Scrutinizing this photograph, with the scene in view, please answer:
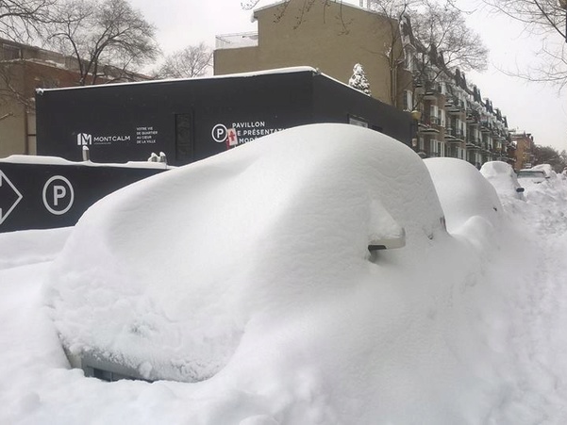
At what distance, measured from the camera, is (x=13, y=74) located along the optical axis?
36091 millimetres

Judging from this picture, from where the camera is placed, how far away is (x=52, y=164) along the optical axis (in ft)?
29.6

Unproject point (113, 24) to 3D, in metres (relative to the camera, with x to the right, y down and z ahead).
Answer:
(-10.04, -11.13, 36.45)

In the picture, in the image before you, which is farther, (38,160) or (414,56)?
(414,56)

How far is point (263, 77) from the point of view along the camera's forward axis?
632 inches

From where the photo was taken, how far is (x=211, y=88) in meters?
16.9

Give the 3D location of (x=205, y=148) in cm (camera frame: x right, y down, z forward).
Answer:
(-221, -182, 1730)

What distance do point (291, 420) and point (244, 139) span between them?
564 inches

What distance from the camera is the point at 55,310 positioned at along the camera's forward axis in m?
3.83

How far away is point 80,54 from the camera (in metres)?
39.8

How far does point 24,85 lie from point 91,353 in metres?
39.5

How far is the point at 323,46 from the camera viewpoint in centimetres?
4169

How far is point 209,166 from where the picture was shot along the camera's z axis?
14.4 feet

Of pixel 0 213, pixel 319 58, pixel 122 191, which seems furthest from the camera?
pixel 319 58

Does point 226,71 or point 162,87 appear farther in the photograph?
point 226,71

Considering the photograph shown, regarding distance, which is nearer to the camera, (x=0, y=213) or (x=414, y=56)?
(x=0, y=213)

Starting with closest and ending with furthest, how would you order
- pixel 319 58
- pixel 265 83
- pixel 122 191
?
pixel 122 191 < pixel 265 83 < pixel 319 58

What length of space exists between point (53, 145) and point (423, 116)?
41.8 m

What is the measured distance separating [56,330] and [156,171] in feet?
24.7

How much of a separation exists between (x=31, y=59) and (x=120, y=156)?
85.5 feet

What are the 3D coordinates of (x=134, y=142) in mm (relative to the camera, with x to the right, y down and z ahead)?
(-4450, -2091, 18368)

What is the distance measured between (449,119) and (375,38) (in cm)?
3040

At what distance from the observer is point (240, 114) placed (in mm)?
16600
